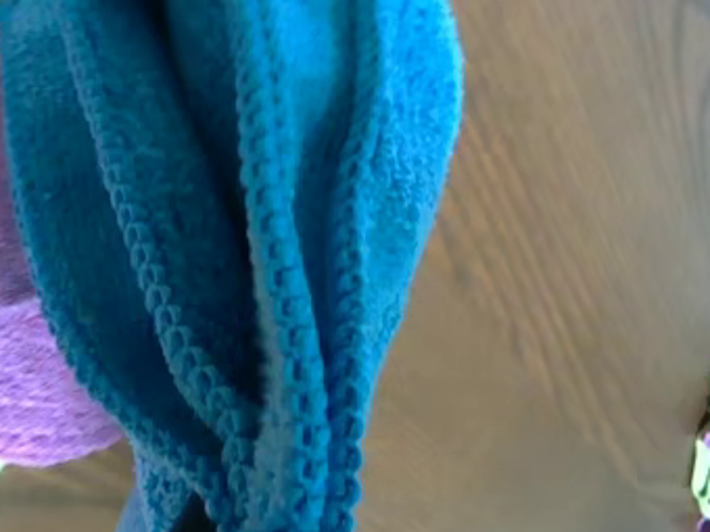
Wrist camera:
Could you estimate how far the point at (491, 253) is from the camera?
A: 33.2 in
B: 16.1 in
B

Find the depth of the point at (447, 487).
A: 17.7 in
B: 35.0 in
A

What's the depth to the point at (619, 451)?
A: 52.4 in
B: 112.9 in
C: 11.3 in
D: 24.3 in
D

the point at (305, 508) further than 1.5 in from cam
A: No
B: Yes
B

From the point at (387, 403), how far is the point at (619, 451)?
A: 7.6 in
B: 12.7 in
B

